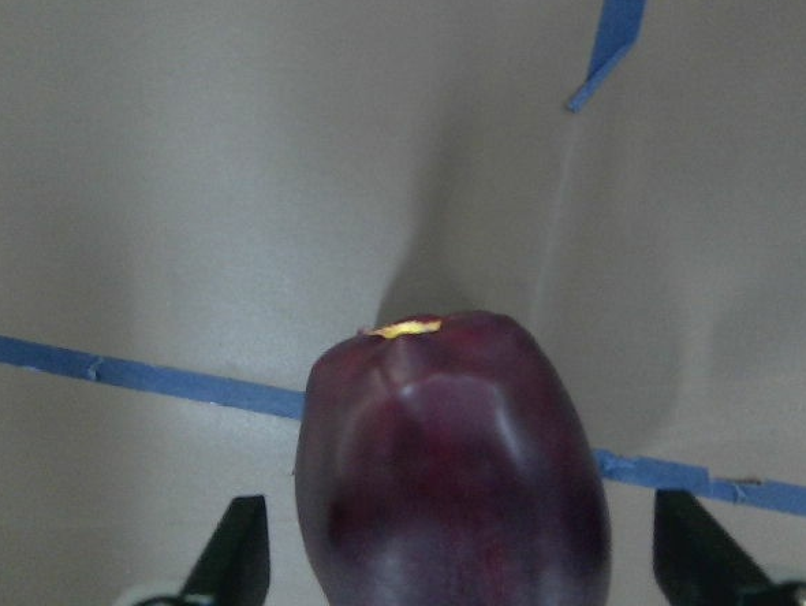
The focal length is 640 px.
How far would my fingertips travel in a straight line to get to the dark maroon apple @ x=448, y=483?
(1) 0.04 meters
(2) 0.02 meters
1
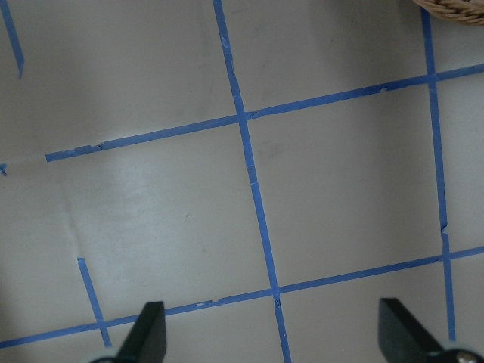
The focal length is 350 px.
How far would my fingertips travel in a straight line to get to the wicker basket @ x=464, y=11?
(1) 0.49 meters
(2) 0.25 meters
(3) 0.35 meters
3
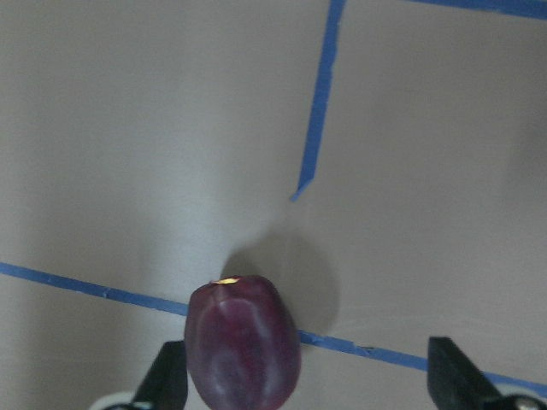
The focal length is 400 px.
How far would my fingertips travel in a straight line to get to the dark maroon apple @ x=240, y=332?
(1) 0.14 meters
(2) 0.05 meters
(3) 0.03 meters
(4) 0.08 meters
4
